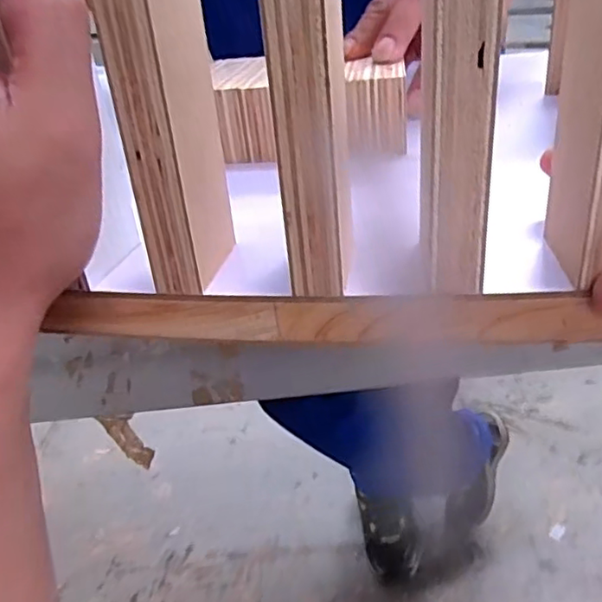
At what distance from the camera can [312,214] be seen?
7.35 inches

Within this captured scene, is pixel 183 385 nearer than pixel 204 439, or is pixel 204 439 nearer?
pixel 183 385

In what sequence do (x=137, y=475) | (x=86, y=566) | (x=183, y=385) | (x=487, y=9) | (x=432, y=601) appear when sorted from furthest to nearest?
(x=137, y=475) → (x=86, y=566) → (x=432, y=601) → (x=183, y=385) → (x=487, y=9)

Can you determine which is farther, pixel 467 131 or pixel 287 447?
pixel 287 447

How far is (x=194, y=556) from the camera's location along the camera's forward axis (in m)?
1.172

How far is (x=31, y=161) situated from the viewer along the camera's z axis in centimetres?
16.5

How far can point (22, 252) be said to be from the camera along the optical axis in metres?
0.177

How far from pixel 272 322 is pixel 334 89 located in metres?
0.082

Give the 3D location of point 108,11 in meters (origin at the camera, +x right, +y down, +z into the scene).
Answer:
(-0.054, -0.081, 0.167)

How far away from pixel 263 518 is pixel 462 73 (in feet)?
3.955

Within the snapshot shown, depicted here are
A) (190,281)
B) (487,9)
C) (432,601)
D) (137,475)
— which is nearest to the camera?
(487,9)

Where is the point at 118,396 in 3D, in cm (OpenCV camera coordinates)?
(-13.0, 6.8, 42.7)

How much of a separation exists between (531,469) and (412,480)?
0.330 metres

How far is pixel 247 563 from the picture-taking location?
114.3cm

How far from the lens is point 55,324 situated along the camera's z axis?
0.775 ft

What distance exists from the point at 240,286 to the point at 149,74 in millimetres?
77

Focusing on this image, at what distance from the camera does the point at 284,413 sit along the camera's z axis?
0.926 metres

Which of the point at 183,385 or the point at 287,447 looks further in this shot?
the point at 287,447

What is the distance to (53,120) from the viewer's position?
0.164 m

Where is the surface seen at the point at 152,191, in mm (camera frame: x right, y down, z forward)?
(-48, -36, 194)

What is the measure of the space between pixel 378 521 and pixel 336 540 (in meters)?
0.096

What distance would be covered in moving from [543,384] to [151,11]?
59.05 inches

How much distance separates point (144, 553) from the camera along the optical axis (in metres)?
1.217
